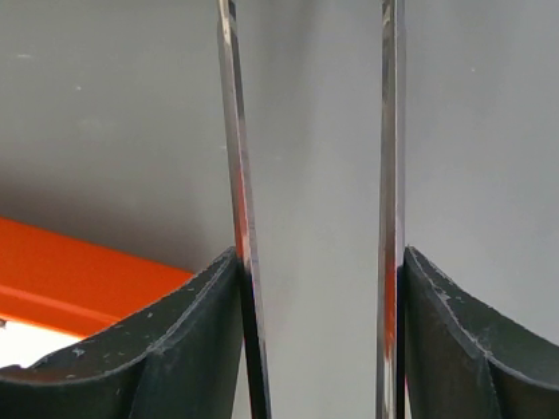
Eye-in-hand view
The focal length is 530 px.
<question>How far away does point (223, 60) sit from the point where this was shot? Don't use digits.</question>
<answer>twenty-one centimetres</answer>
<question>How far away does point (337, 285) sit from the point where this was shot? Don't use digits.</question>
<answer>twenty-six centimetres</answer>
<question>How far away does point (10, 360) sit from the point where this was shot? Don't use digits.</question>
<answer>twenty-three centimetres</answer>
